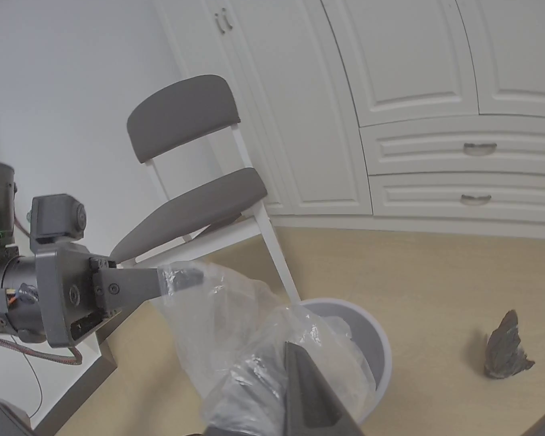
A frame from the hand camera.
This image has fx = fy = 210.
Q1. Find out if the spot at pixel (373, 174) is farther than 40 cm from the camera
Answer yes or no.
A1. yes

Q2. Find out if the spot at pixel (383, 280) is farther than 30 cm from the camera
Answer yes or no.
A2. yes

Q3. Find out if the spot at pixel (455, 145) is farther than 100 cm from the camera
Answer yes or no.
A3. no

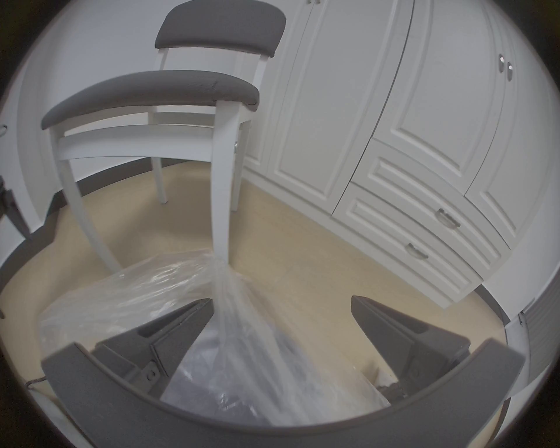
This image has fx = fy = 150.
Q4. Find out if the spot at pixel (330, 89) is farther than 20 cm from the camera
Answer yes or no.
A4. yes

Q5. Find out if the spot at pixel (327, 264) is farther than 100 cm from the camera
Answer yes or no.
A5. no

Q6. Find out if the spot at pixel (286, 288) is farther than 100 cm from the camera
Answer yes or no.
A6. no

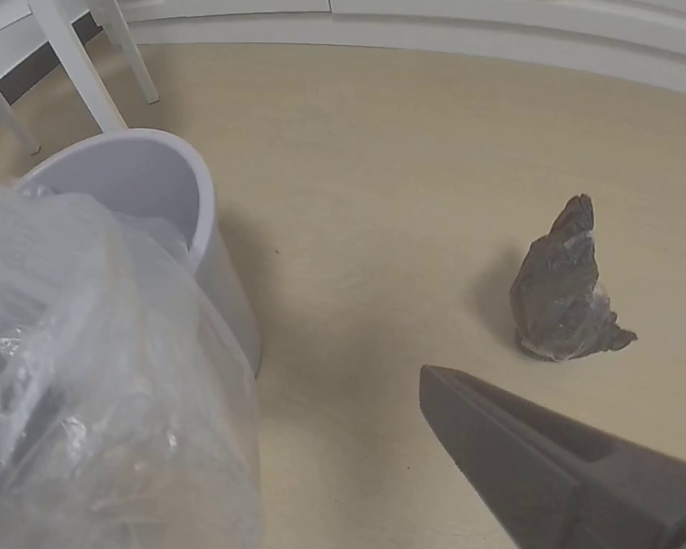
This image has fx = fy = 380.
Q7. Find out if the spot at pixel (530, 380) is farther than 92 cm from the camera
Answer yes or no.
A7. no

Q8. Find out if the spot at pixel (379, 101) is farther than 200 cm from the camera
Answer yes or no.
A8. no

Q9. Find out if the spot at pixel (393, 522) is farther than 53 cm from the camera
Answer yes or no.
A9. no

